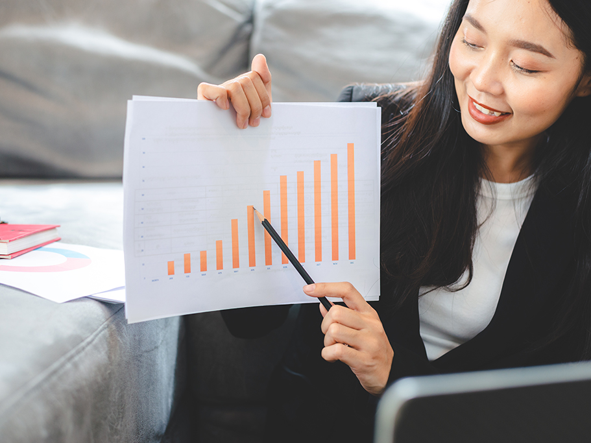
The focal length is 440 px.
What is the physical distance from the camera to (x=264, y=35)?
49.1 inches

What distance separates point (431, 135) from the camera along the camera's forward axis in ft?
2.58

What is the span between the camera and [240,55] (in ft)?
4.22

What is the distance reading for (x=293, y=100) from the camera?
3.95 feet

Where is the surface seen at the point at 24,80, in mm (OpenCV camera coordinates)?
(-715, -372, 1191)

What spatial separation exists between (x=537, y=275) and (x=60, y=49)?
49.0 inches

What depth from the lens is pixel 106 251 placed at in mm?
730

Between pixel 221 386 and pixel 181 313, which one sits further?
pixel 221 386

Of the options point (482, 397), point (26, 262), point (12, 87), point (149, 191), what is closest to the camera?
point (482, 397)

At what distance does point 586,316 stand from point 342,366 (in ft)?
1.38

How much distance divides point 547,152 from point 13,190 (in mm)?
1214

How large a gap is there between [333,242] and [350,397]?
0.27 m

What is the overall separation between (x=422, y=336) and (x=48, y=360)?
1.97ft

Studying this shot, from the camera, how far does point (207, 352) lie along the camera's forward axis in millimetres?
866

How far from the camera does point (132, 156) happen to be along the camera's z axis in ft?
1.63

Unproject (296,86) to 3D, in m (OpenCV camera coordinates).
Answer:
(0.00, -0.38, 1.23)

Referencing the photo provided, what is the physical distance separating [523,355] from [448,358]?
0.41 feet

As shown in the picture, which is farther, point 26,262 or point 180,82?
point 180,82

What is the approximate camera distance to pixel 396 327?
75 cm

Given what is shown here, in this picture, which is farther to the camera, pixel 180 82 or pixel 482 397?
pixel 180 82

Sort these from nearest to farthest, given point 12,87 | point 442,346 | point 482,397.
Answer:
point 482,397
point 442,346
point 12,87

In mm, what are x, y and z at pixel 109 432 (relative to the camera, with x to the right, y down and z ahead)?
(-214, 243, 515)

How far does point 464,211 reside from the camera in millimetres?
782
